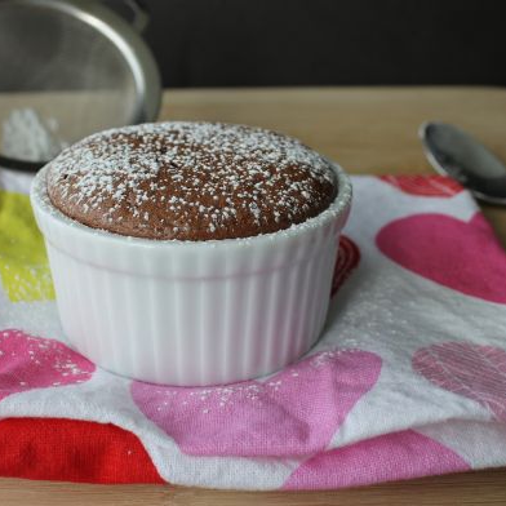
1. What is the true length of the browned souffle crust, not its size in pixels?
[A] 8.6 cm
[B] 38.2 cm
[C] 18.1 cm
[A] 8.6 cm
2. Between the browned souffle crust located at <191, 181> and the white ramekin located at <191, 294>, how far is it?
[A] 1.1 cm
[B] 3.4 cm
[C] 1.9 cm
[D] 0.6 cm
[B] 3.4 cm
